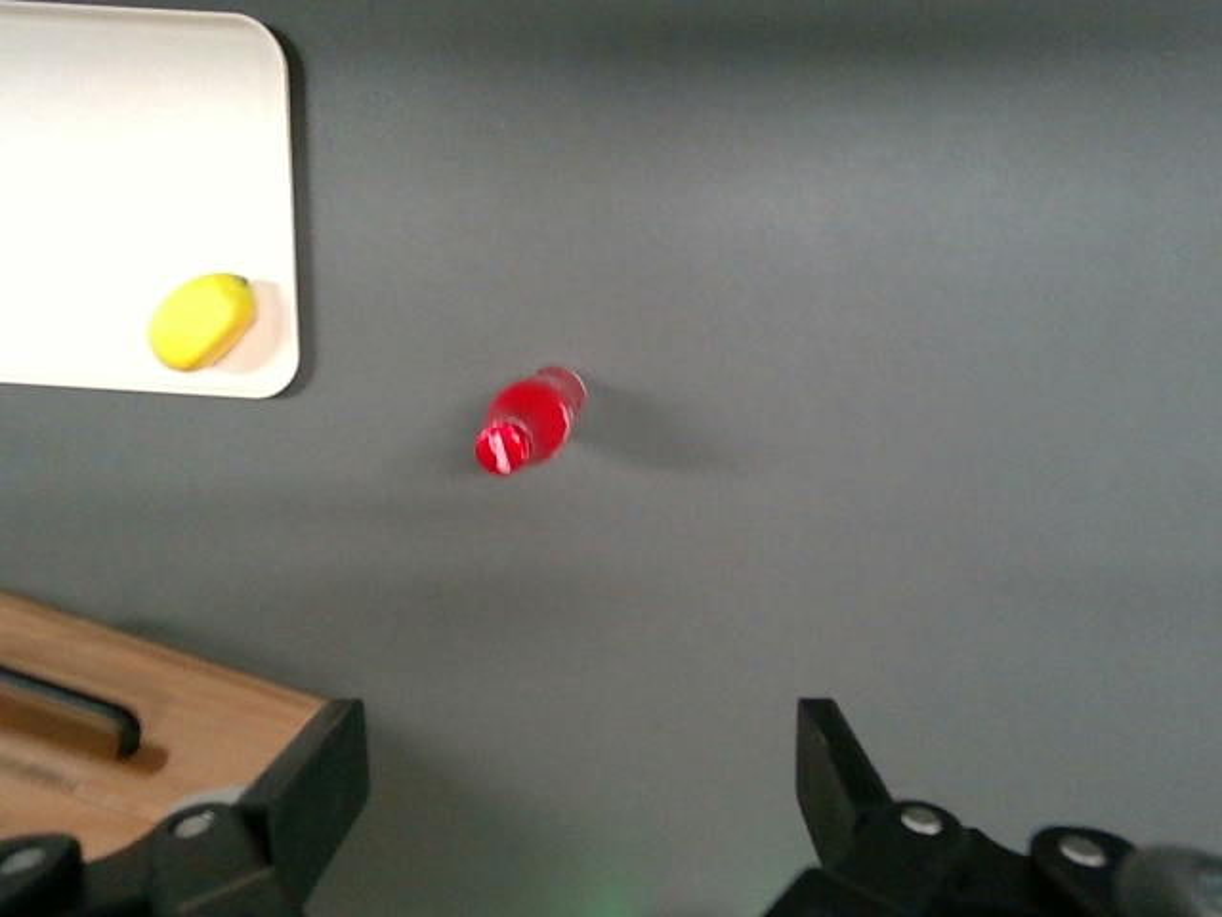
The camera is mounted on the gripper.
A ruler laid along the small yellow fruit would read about 8.3 cm.
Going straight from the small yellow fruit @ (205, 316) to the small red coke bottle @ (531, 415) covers 27.2 cm.
